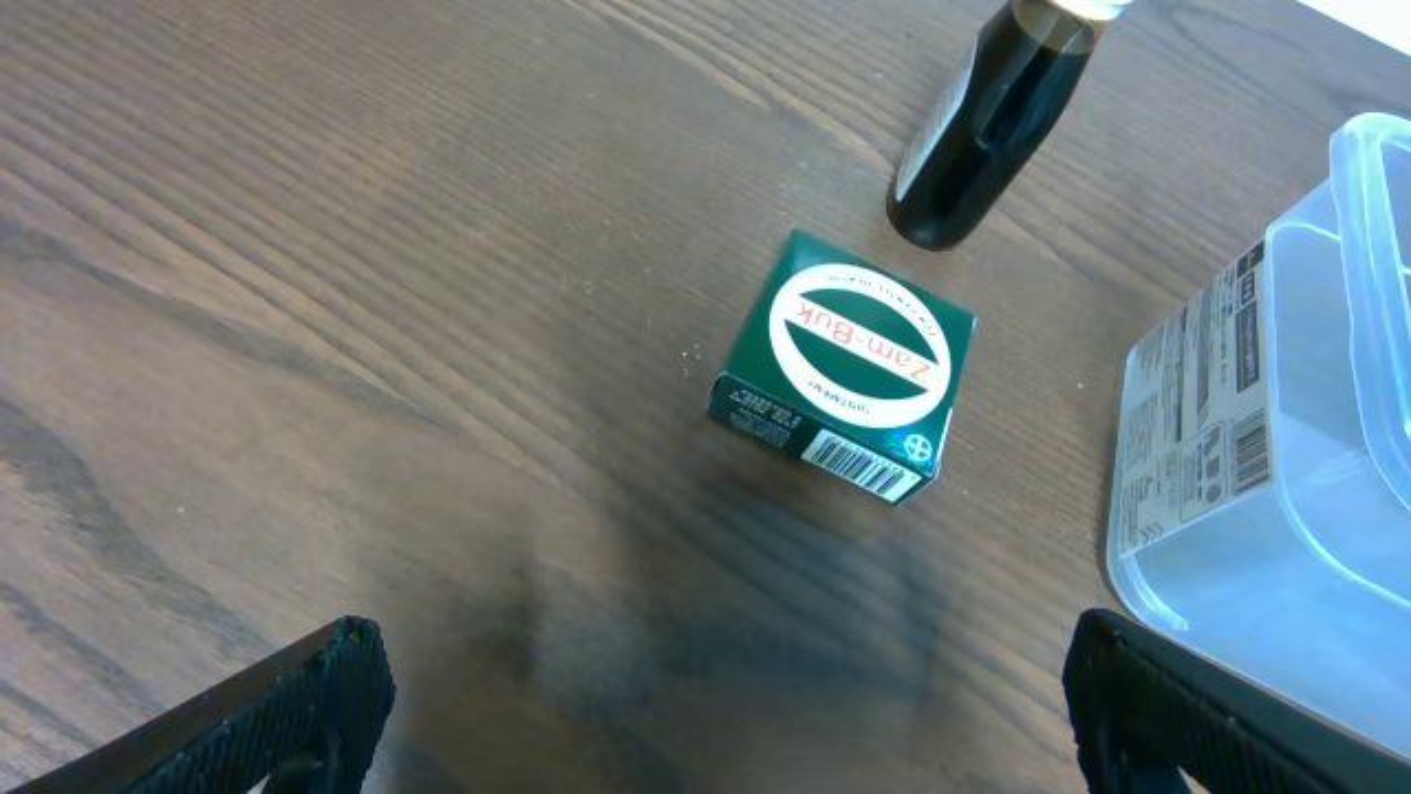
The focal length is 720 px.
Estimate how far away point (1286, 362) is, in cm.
15.7
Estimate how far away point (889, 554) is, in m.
0.21
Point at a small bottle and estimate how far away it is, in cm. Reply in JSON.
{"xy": [997, 111], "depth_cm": 21.8}
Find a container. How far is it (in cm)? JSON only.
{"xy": [1262, 492], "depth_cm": 15.3}
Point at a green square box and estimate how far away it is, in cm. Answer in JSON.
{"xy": [841, 378], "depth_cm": 20.0}
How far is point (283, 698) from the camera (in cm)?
7.3
